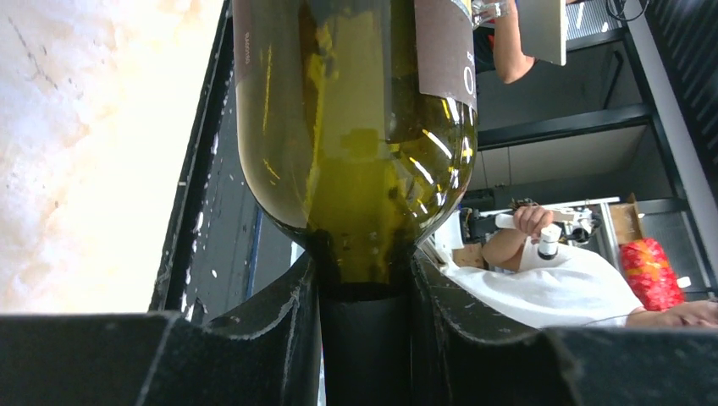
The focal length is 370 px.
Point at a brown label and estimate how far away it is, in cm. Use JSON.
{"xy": [444, 34], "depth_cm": 9.1}
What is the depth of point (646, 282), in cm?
294.7
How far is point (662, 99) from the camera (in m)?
3.676
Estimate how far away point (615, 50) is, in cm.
409.8
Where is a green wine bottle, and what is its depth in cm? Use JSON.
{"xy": [355, 78], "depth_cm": 8.6}
